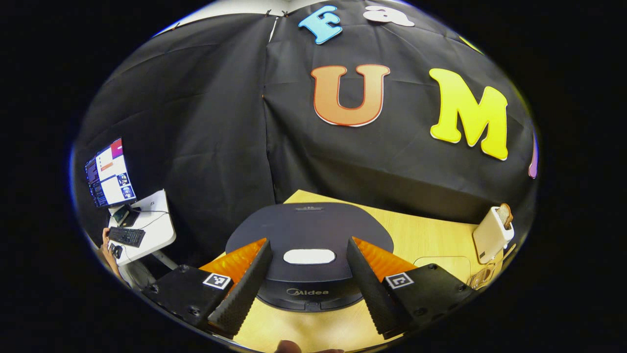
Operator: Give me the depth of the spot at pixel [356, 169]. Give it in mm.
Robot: Approx. 552 mm.
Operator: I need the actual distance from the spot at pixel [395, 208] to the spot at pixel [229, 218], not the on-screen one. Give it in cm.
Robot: Approx. 85.9 cm.
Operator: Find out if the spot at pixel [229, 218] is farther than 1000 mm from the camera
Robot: No.
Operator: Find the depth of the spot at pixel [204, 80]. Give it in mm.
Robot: Approx. 443 mm.
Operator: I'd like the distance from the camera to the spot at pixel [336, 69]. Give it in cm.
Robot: Approx. 45.1 cm.
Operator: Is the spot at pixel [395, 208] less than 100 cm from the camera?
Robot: Yes.
